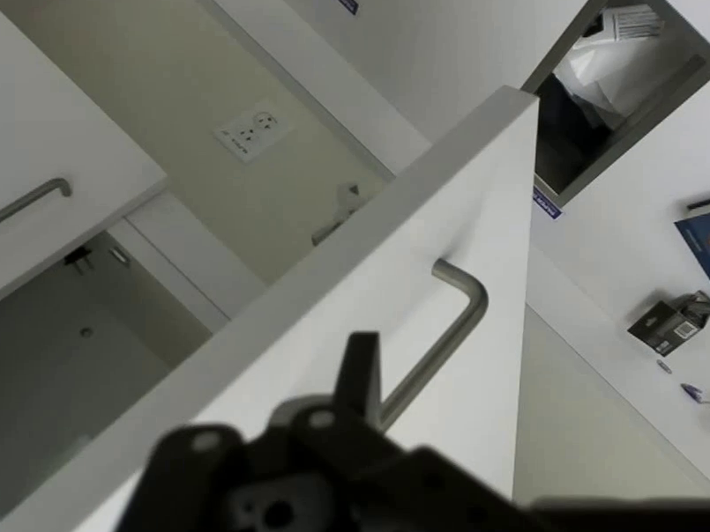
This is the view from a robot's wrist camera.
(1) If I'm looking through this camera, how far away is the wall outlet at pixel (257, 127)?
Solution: Somewhere near 104.7cm.
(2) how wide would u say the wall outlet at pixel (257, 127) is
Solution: About 7.1cm across.
